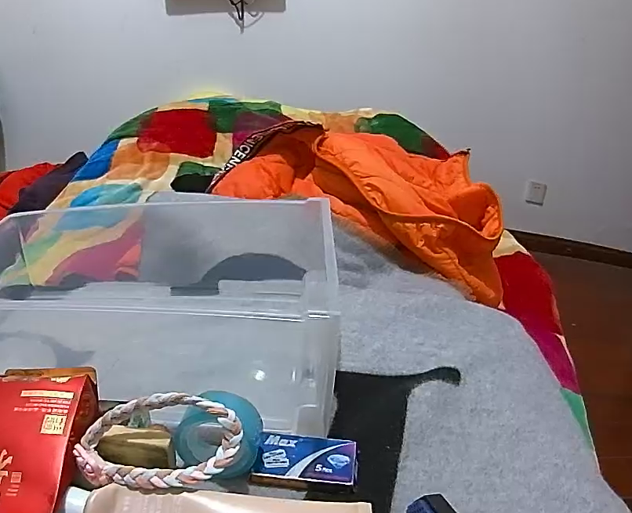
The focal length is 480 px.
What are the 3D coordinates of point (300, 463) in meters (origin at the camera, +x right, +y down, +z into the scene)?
(-0.005, 0.094, 0.209)

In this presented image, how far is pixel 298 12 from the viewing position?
1595mm

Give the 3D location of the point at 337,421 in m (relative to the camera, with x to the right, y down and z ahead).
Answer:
(0.013, 0.086, 0.246)

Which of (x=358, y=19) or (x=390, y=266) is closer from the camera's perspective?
(x=390, y=266)

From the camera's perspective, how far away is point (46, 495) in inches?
5.86

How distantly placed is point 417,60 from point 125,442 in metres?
1.771

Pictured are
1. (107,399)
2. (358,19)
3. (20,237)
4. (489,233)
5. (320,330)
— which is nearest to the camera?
(320,330)

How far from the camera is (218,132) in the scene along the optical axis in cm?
92.3

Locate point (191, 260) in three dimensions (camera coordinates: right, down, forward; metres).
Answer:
(-0.093, 0.002, 0.360)

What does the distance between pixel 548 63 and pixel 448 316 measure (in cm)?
176.8

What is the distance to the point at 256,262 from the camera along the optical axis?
36.2 centimetres

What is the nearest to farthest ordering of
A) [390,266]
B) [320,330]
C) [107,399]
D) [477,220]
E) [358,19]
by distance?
[320,330], [107,399], [390,266], [477,220], [358,19]

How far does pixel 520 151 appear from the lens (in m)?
1.847

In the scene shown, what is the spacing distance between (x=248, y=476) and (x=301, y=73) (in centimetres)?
169.5

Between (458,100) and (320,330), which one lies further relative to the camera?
(458,100)

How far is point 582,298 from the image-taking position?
1.737 m

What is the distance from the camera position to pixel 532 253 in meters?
2.012

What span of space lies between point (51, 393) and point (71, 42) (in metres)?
1.826

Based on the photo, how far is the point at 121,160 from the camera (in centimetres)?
83.0

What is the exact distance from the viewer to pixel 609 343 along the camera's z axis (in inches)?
58.92

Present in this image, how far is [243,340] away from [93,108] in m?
1.820

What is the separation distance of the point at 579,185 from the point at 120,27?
193.0 centimetres

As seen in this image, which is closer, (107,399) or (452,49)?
(107,399)
